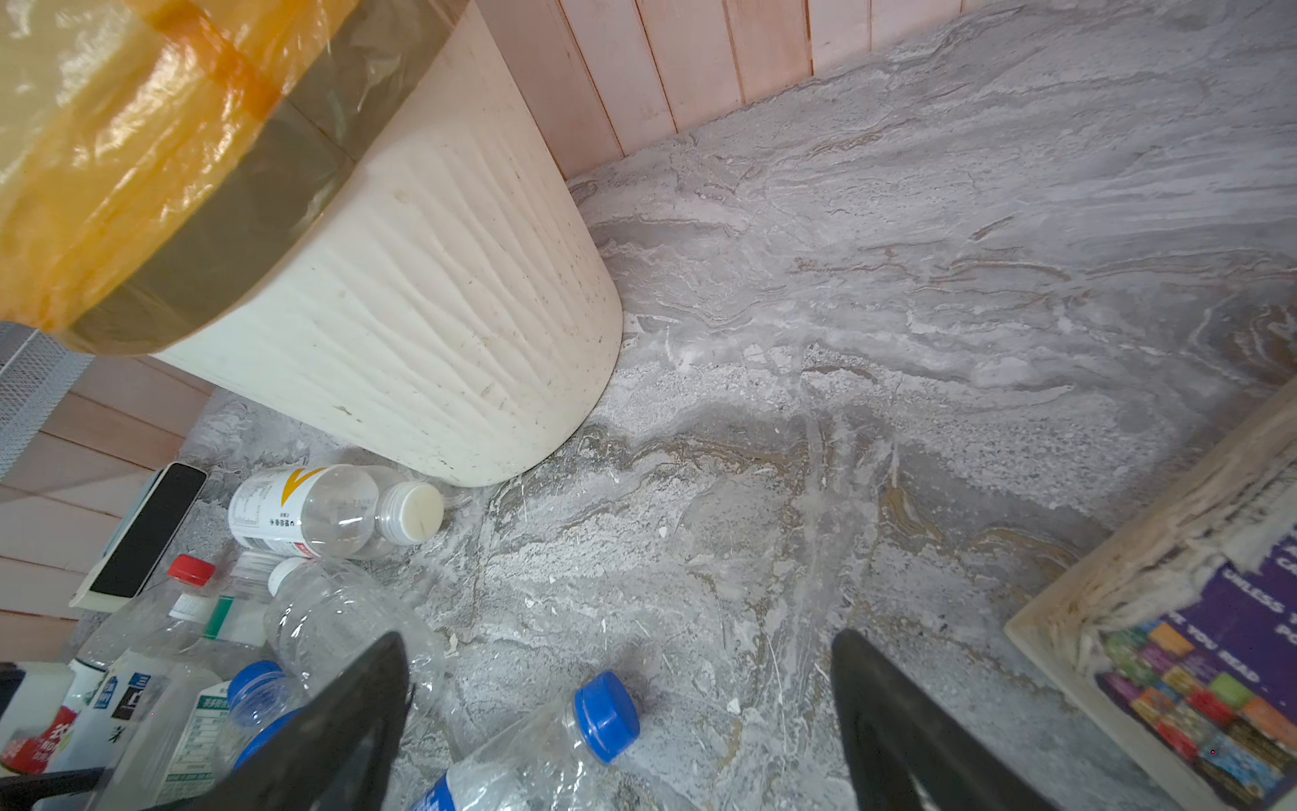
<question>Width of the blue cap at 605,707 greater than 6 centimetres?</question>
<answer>no</answer>
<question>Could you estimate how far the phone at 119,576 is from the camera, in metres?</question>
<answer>0.481 metres</answer>
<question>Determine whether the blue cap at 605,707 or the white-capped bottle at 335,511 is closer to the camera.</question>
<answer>the blue cap</answer>
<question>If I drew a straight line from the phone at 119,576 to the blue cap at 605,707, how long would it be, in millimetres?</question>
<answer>596 millimetres</answer>
